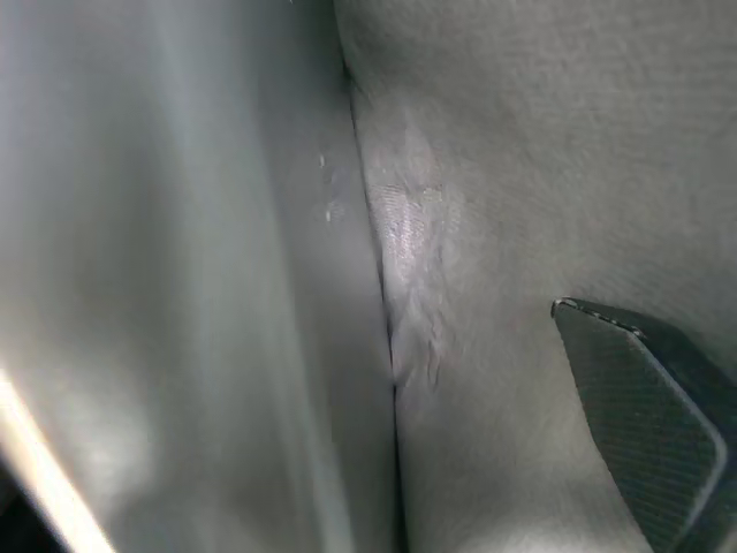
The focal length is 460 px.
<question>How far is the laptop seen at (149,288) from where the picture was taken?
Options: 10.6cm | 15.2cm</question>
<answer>10.6cm</answer>
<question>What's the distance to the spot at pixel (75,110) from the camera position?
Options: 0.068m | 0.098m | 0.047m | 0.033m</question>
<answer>0.098m</answer>
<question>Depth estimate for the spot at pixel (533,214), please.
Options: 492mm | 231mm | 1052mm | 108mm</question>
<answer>108mm</answer>
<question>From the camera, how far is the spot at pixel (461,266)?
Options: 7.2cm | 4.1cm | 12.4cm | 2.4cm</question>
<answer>12.4cm</answer>
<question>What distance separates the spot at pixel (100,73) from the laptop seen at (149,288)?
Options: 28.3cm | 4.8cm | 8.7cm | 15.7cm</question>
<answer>4.8cm</answer>
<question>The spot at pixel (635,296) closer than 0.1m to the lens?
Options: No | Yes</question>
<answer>Yes</answer>
